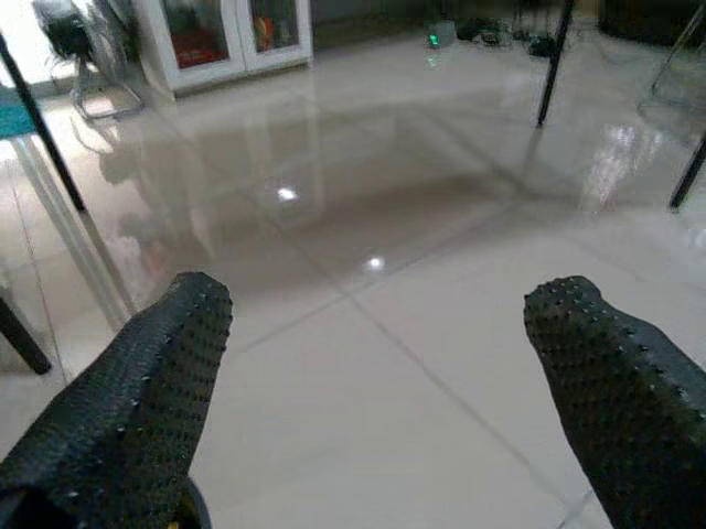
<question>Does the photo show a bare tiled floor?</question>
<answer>yep</answer>
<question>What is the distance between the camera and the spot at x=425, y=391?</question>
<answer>about 768 mm</answer>
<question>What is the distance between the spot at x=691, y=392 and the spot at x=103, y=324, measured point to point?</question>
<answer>about 998 mm</answer>
